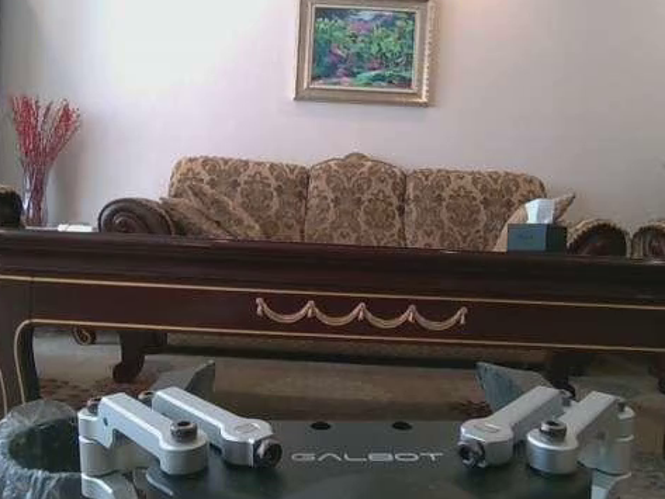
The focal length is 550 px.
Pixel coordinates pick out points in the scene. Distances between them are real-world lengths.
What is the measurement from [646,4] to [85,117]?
340.2 centimetres

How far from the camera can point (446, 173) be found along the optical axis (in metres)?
2.992

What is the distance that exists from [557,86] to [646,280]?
2405 millimetres

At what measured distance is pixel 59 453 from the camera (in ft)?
2.317

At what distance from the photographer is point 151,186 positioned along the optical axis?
3.240m

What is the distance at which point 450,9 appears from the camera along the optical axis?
3.255m

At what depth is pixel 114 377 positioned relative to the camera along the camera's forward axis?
1.868 m

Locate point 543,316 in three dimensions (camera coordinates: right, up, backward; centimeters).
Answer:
(45.4, -14.6, -119.3)

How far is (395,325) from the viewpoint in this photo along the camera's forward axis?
119.1 centimetres

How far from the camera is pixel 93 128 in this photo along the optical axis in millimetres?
3236

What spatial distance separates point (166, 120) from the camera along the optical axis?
3.244m

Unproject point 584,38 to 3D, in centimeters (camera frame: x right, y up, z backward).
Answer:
(149.0, 125.0, -326.1)

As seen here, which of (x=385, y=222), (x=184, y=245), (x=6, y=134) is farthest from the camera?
(x=6, y=134)

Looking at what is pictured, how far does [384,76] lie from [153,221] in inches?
65.54

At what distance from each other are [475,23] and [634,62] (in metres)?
0.969

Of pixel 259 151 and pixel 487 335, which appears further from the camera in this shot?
pixel 259 151

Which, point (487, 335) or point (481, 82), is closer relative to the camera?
point (487, 335)

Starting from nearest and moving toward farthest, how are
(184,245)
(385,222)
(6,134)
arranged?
(184,245)
(385,222)
(6,134)

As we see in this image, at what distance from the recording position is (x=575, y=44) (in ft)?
10.697

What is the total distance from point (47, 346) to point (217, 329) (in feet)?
5.073

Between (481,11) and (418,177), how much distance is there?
1136 millimetres

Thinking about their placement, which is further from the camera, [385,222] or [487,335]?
[385,222]

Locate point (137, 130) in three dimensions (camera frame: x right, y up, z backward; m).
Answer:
(-1.162, 0.711, -3.242)
